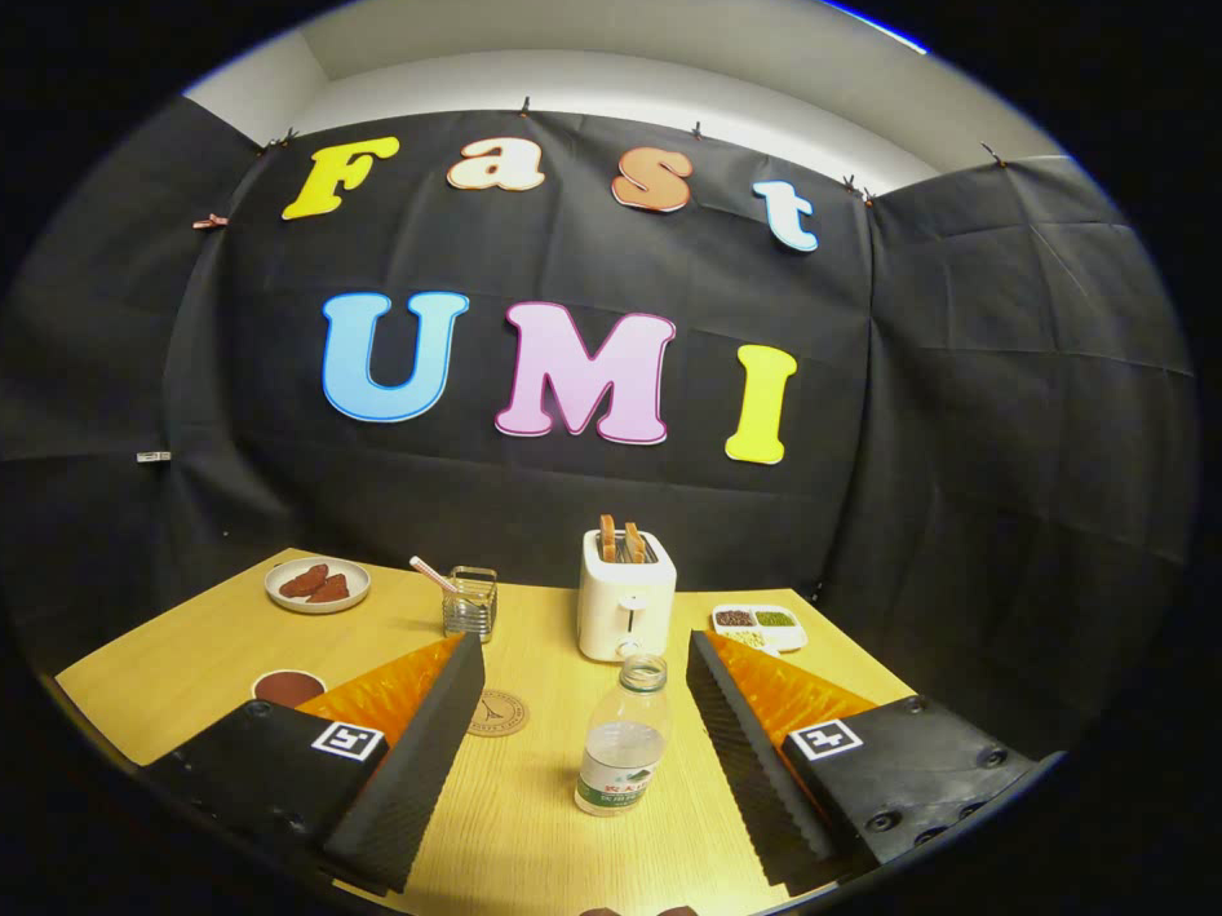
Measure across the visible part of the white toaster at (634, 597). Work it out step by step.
Actual size ≈ 11.8 cm
Edge pixels: (579, 594), (672, 600)
Size in the image = √((672 - 579)² + (600 - 594)²) = 93 px
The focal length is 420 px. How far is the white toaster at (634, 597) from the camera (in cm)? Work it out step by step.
Depth = focal length · actual size / size in the image = 420 · 11.8 / 93 = 53.3 cm
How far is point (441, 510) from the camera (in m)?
0.776
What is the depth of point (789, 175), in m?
0.811
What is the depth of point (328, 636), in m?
0.470
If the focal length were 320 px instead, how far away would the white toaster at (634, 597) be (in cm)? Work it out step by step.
Depth = focal length · actual size / size in the image = 320 · 11.8 / 93 = 40.6 cm
